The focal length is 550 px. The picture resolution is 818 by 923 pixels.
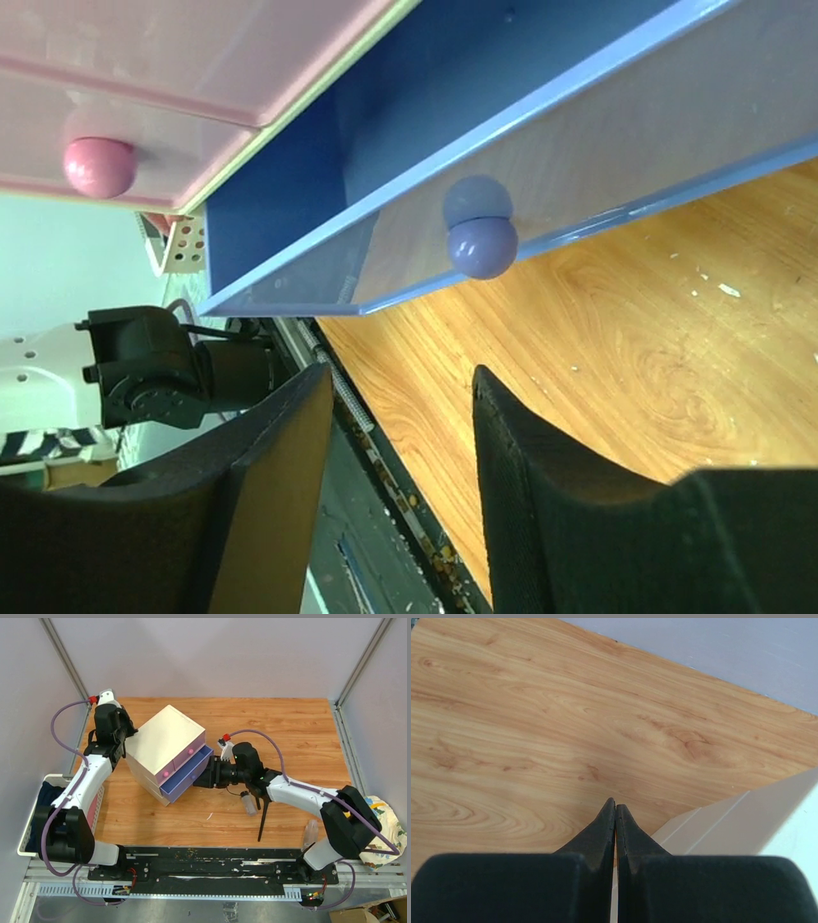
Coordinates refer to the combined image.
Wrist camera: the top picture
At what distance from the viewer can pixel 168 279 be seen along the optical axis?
738mm

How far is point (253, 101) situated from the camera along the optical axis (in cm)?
15.2

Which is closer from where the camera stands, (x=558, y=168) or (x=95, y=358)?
(x=558, y=168)

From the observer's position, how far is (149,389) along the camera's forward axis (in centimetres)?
39.0

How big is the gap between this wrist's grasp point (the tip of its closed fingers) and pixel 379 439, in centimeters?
25.6

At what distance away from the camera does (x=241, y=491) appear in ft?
0.228

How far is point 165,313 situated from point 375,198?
0.358m

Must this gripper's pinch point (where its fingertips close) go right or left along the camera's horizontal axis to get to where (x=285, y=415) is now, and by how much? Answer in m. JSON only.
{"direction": "left", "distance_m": 0.020}

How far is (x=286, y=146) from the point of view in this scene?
9.80 inches

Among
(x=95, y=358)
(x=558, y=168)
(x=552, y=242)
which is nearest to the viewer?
(x=558, y=168)

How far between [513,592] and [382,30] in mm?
115

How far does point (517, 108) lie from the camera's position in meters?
0.097

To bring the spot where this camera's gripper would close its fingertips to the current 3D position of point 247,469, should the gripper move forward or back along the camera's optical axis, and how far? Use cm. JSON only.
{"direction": "back", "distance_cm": 7.3}

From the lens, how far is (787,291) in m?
0.196

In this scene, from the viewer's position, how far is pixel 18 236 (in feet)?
2.031

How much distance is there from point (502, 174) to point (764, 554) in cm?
9.9

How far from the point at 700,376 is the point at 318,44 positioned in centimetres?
18.8

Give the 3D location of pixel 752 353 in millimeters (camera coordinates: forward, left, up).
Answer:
(204, -130, -18)

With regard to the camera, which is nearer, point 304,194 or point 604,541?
point 604,541

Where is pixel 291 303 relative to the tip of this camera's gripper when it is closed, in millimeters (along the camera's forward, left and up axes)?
(50, 39, 20)

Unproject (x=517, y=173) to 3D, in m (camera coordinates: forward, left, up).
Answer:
(0.119, -0.023, 0.029)

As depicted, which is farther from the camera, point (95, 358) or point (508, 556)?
point (95, 358)

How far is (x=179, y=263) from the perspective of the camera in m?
0.510

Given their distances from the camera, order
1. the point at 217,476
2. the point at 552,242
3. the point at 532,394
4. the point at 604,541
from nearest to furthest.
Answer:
the point at 604,541 → the point at 217,476 → the point at 552,242 → the point at 532,394

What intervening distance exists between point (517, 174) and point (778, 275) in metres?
0.139

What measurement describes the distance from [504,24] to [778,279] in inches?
5.34

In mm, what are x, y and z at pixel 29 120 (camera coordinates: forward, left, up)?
(149, 103, 50)
